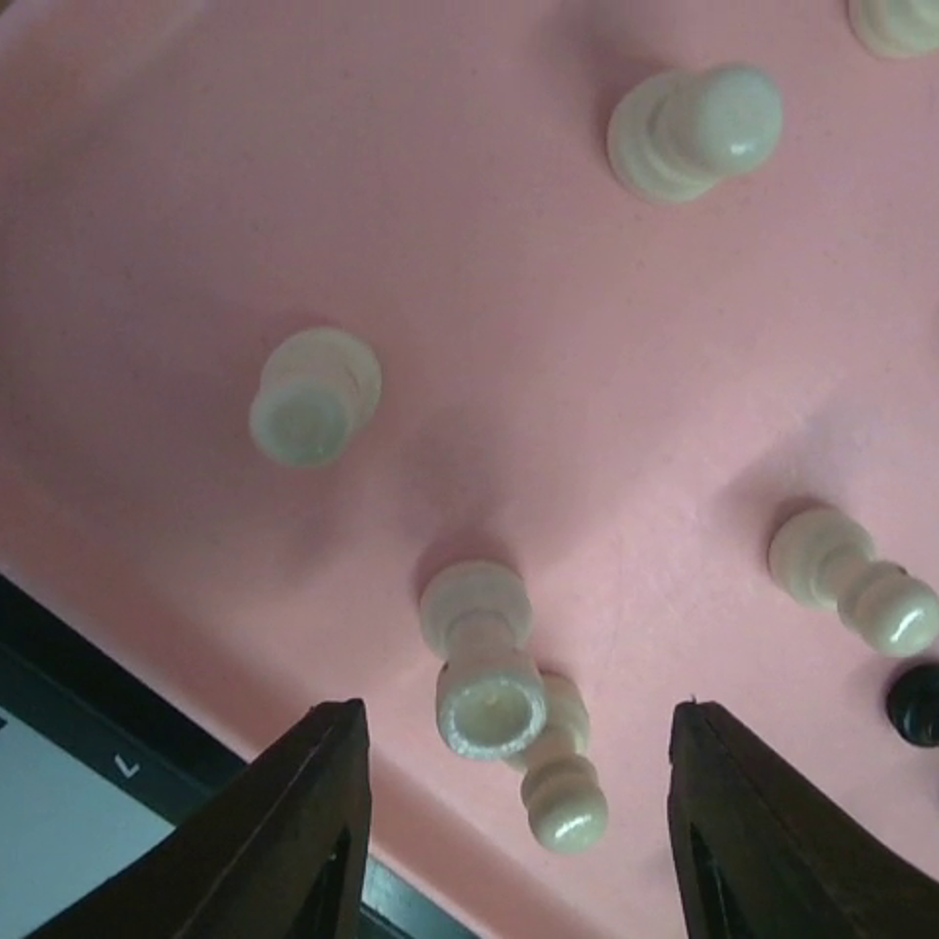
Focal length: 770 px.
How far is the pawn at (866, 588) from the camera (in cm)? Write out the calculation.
Physical span ≈ 2.8 cm
Edge pixels: (779, 531), (936, 635)
Apparent span = sqrt((936 - 779)^2 + (635 - 531)^2) = 188 px
Depth = focal length * physical span / apparent span = 770 * 2.8 / 188 = 11.5 cm
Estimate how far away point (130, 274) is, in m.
0.100
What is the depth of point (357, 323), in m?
0.106
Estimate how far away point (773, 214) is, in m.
0.110
